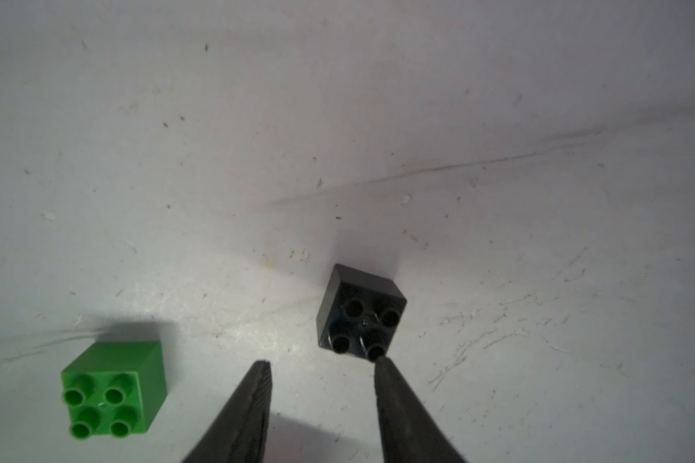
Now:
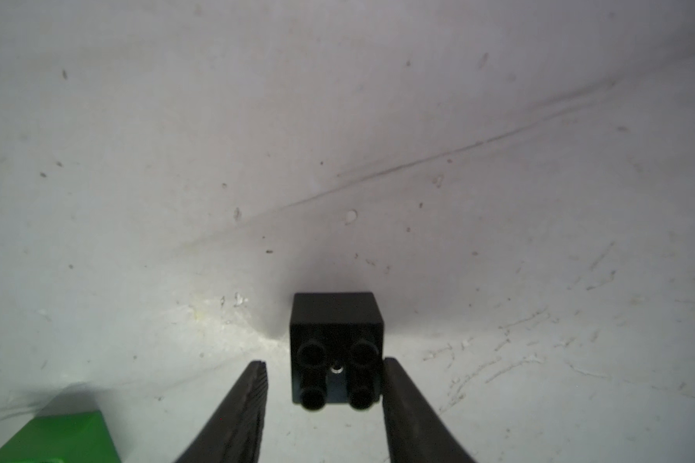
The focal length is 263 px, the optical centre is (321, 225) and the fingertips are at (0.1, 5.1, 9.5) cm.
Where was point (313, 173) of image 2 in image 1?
[384, 160]
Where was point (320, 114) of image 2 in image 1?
[398, 117]
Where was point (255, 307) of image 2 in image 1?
[317, 263]
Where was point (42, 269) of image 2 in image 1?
[142, 205]
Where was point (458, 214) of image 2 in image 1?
[484, 209]
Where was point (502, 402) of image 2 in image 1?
[493, 366]
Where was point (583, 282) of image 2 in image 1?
[562, 275]
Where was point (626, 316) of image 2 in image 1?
[588, 306]
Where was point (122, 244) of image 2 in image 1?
[219, 194]
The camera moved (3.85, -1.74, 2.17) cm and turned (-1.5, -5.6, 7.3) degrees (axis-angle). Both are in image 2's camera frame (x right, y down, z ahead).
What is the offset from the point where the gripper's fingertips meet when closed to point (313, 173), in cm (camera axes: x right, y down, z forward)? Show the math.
Match in image 1: (384, 160)
Lens distortion: small
With the camera's turn undone = (384, 160) rotated by (1.5, 5.6, -7.3) degrees = (403, 141)
Disparity in x = 403 - 313 = 90 px
Pixels from centre = 403 - 321 = 82 px
Depth = (focal length · move right - pixels from centre · move ahead) / disparity = (263 · 3.85 - 82 · 2.17) / 90 = (1012.55 - 177.94) / 90 = 834.61 / 90 = 9.3 cm
Right of the camera = (x - centre x) · depth / focal length = (313 - 321) · 9.3 / 263 = -0.3 cm
Down from the camera = (y - centre y) · depth / focal length = (173 - 225) · 9.3 / 263 = -1.8 cm
Offset = (right, down, depth) - fingertips = (-0.3, -1.8, 9.3) - (0.1, 5.1, 9.5) = (-0.4, -6.9, -0.2) cm
Between the fingers? no
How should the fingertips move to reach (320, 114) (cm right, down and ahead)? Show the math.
Match in image 1: (398, 117)
Lens distortion: small
With the camera's turn undone = (398, 117) rotated by (1.5, 5.6, -7.3) degrees = (412, 94)
Disparity in x = 412 - 320 = 92 px
Pixels from centre = 412 - 321 = 91 px
Depth = (focal length · move right - pixels from centre · move ahead) / disparity = (263 · 3.85 - 91 · 2.17) / 92 = (1012.55 - 197.47) / 92 = 815.08 / 92 = 8.9 cm
Right of the camera ≈ 0.0 cm
Down from the camera ≈ -3.5 cm
Offset = (right, down, depth) - fingertips = (0.0, -3.5, 8.9) - (0.1, 5.1, 9.5) = (-0.1, -8.6, -0.6) cm
Between the fingers? no
